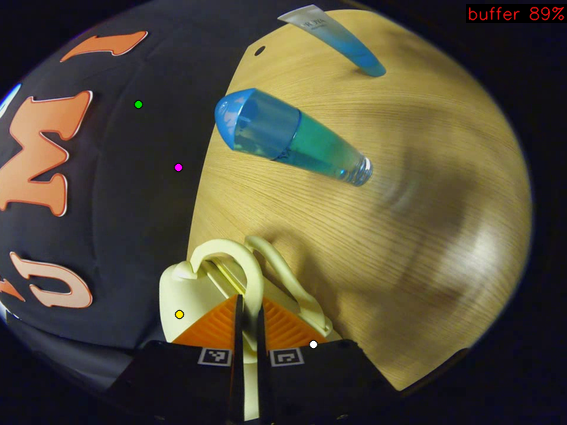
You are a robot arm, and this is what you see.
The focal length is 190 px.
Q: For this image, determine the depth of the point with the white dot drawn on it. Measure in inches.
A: 2.7
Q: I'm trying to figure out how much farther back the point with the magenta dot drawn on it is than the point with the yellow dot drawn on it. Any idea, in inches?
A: 13.7
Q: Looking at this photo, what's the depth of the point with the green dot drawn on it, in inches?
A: 12.0
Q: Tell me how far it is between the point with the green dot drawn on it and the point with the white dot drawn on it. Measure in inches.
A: 23.6
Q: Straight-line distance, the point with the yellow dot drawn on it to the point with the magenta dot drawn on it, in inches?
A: 19.5
